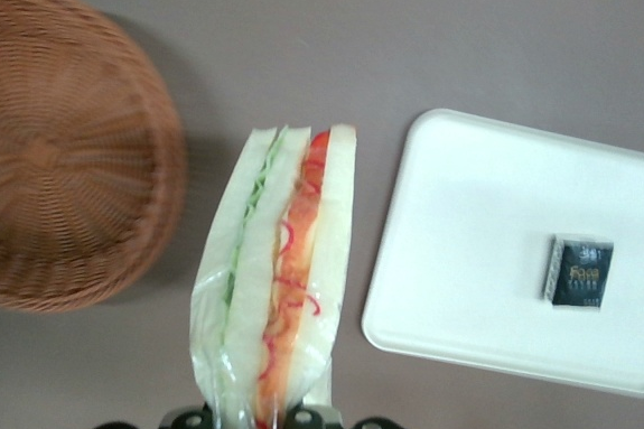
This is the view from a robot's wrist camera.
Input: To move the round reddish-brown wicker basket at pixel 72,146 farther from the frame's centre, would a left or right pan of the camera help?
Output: right
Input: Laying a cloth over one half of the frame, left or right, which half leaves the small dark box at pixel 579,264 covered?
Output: right
